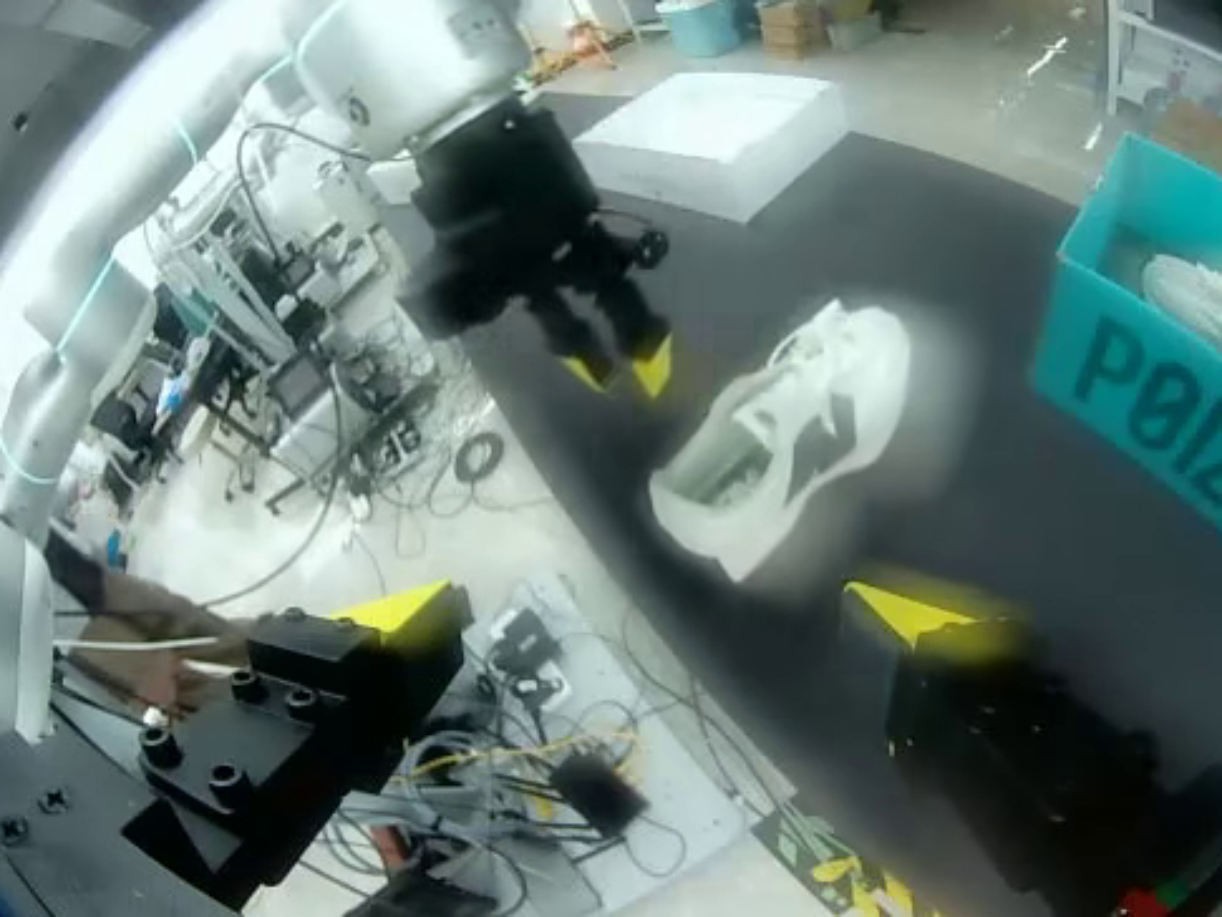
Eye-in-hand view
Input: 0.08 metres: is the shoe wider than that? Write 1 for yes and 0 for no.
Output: 1
